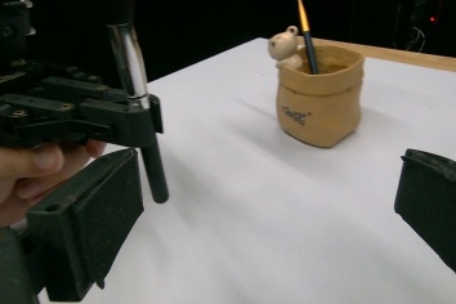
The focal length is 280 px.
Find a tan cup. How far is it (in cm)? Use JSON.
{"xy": [318, 107], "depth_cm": 24.7}
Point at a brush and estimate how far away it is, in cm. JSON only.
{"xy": [311, 52], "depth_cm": 27.5}
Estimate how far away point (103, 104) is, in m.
0.157
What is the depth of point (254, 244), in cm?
20.0
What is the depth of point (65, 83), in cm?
18.7
